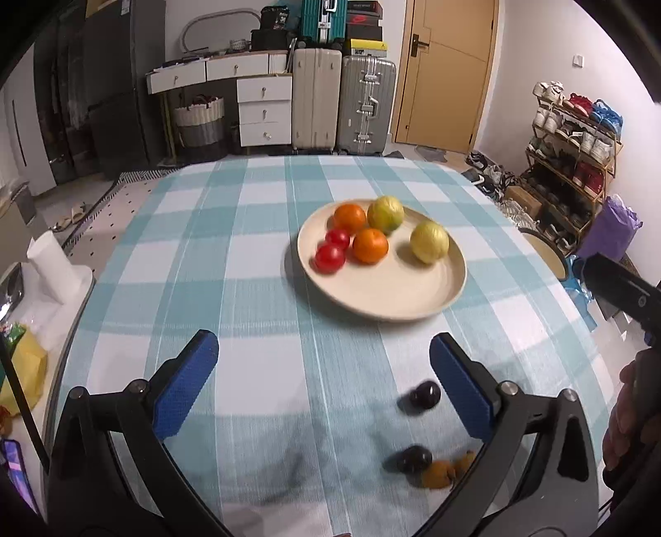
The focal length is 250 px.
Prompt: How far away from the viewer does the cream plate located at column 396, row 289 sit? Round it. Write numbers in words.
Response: twenty-nine centimetres

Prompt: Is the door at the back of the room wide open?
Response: No, it's closed.

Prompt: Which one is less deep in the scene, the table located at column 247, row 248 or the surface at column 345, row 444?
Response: the surface at column 345, row 444

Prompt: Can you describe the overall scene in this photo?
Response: A table with a checked cloth stands in a room, holding a dish of fruit and red items, with a few dark and brownish objects lying near the gripper's jaws. Behind it are suitcases, white drawers, a closed door and a rack full of shoes. Part of a hand is visible at the right edge.

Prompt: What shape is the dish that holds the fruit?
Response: Round

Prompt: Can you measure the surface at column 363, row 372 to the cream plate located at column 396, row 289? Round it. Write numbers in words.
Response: eleven centimetres

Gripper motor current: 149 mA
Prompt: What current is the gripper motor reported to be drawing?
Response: The gripper motor is drawing 149 mA.

